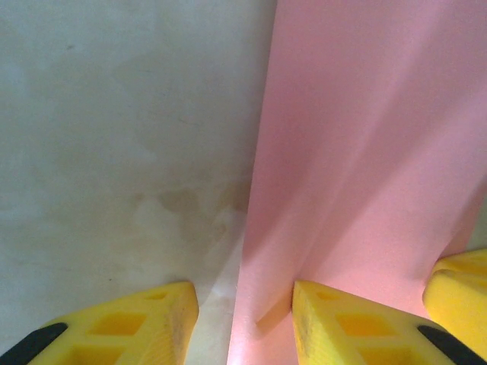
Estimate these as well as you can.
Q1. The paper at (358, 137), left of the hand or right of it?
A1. right

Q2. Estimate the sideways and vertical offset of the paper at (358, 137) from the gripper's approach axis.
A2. right by 3.4 cm; up by 4.6 cm

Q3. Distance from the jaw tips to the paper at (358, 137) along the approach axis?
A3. 1.6 cm

